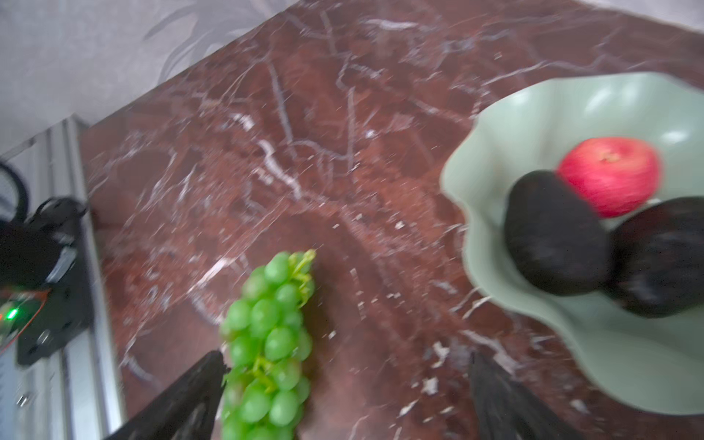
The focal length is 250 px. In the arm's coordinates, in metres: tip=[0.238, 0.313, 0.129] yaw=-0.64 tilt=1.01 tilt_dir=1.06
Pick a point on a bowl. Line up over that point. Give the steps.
Bowl: at (627, 361)
Going straight down, the gripper lands at: (369, 369)
Error right in the image ≈ 0.154 m
Error up in the image ≈ 0.002 m
Image right, in the arm's axes = (cos(yaw), sin(yaw)) = (cos(-0.64), sin(-0.64)) = (0.802, -0.597)
Image up, in the arm's axes = (-sin(yaw), cos(yaw)) = (0.597, 0.802)
Move = error right · image right + error up · image up = 0.154 · (0.802, -0.597) + 0.002 · (0.597, 0.802) = (0.125, -0.090) m
New position = tip + move = (0.238, 0.313) + (0.125, -0.090) = (0.363, 0.223) m
Length of the move = √(0.125² + (-0.090)²) = 0.154 m
Lined up before the move (within 0.02 m)? 0.154 ≥ 0.02, so no
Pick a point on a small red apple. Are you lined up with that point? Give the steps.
Small red apple: at (609, 168)
Going straight down, the gripper lands at: (369, 369)
Error right in the image ≈ 0.188 m
Error up in the image ≈ 0.118 m
Image right, in the arm's axes = (cos(yaw), sin(yaw)) = (cos(-0.64), sin(-0.64)) = (0.802, -0.597)
Image up, in the arm's axes = (-sin(yaw), cos(yaw)) = (0.597, 0.802)
Move = error right · image right + error up · image up = 0.188 · (0.802, -0.597) + 0.118 · (0.597, 0.802) = (0.221, -0.018) m
New position = tip + move = (0.238, 0.313) + (0.221, -0.018) = (0.459, 0.295) m
Length of the move = √(0.221² + (-0.018)²) = 0.222 m
Lined up (within 0.02 m)? 0.222 ≥ 0.02, so no
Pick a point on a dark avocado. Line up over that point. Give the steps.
Dark avocado: at (558, 242)
Going straight down, the gripper lands at: (369, 369)
Error right in the image ≈ 0.133 m
Error up in the image ≈ 0.067 m
Image right, in the arm's axes = (cos(yaw), sin(yaw)) = (cos(-0.64), sin(-0.64)) = (0.802, -0.597)
Image up, in the arm's axes = (-sin(yaw), cos(yaw)) = (0.597, 0.802)
Move = error right · image right + error up · image up = 0.133 · (0.802, -0.597) + 0.067 · (0.597, 0.802) = (0.147, -0.026) m
New position = tip + move = (0.238, 0.313) + (0.147, -0.026) = (0.385, 0.287) m
Length of the move = √(0.147² + (-0.026)²) = 0.149 m
Lined up before the move (within 0.02 m)? 0.149 ≥ 0.02, so no
